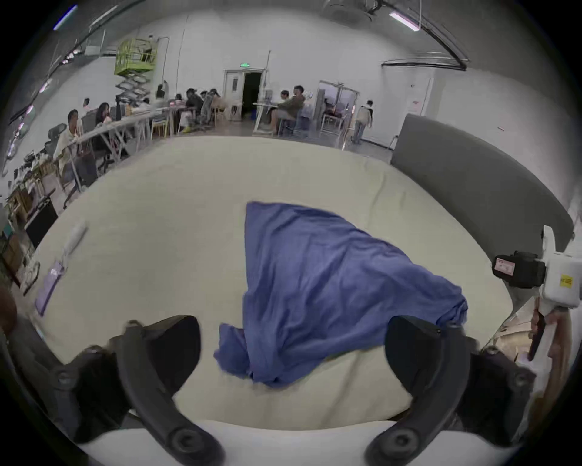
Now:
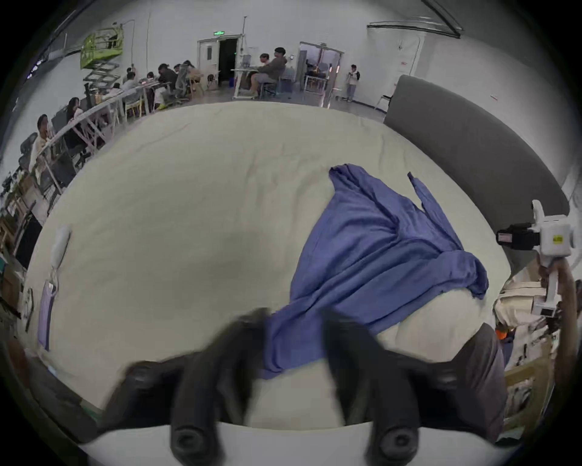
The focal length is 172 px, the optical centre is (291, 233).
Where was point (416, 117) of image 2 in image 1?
[419, 156]
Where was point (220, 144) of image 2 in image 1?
[228, 176]
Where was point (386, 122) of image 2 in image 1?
[392, 162]
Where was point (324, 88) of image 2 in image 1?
[340, 128]
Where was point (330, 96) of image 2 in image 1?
[346, 136]
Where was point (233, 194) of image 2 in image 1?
[230, 221]
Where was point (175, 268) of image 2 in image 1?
[170, 274]
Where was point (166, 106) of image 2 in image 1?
[190, 131]
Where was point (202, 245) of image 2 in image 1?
[195, 260]
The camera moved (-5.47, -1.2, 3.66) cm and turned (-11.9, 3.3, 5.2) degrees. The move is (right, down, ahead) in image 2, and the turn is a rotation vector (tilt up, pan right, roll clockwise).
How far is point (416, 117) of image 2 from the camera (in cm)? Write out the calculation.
In image 1: (419, 156)
Lens distortion: too large to triangulate
Estimated depth: about 81.1 cm
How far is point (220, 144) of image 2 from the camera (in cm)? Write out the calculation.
In image 1: (228, 176)
Lens distortion: too large to triangulate
Estimated depth: about 45.2 cm
